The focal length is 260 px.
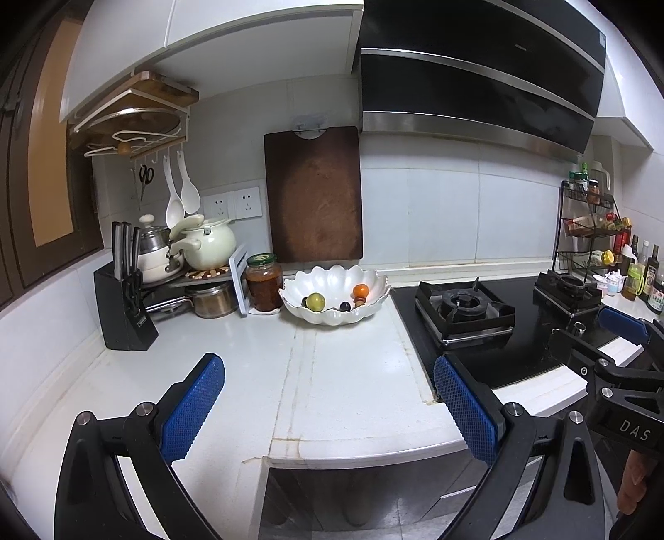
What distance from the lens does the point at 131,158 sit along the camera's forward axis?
548mm

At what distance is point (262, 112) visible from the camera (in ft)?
2.00

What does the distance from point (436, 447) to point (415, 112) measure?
2.282 feet

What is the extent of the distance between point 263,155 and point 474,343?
0.73 meters

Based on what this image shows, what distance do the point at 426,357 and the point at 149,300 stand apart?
80.3 cm

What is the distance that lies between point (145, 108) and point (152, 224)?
0.36 metres

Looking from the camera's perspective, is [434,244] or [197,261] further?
[434,244]

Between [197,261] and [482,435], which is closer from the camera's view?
[482,435]

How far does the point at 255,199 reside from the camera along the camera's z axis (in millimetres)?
712

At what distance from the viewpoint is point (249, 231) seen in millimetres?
756

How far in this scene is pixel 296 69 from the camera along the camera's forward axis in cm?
50.1

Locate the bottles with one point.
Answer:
(656,291)

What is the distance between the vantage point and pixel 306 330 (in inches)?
23.30

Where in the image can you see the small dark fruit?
(345, 306)

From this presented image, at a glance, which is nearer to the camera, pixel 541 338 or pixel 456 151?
pixel 541 338

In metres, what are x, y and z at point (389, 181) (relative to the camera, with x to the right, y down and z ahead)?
(0.176, -0.293, 0.694)

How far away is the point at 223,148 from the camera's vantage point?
0.65 metres

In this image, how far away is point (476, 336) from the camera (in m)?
0.48

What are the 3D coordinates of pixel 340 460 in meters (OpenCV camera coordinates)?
(0.016, 0.243, 0.286)
